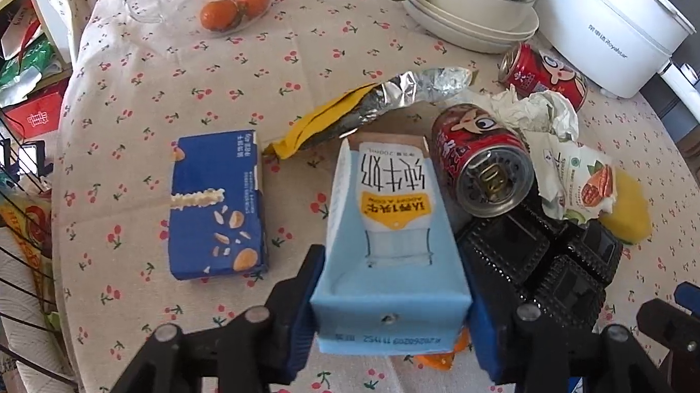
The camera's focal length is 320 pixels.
Turning the picture 90 degrees anticlockwise into portrait, which half would hold the yellow sponge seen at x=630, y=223, the top or bottom? top
Is it true that the part of the white pot seen at x=618, y=29 is anywhere but the left half of the image? yes
